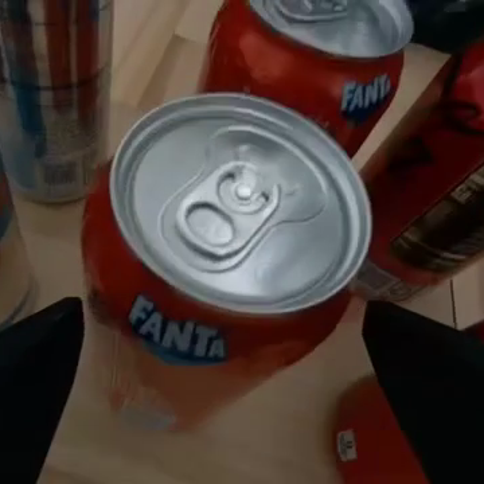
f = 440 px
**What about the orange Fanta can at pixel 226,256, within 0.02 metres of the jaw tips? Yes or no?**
No

